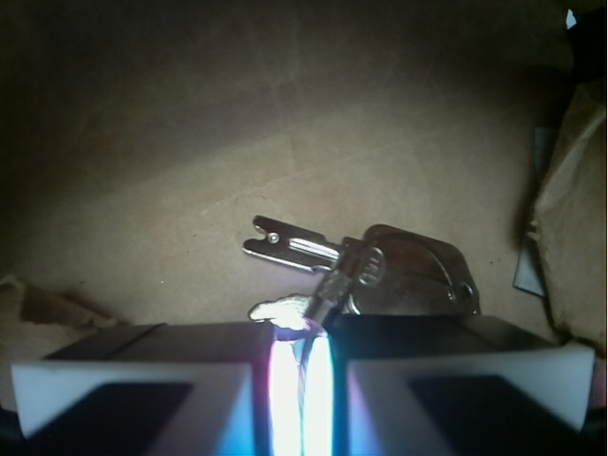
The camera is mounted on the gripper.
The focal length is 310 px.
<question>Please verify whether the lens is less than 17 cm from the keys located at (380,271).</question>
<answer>Yes</answer>
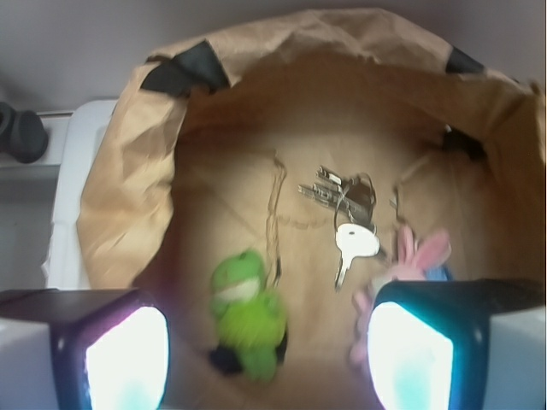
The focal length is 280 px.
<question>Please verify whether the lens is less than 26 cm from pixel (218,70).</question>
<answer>Yes</answer>
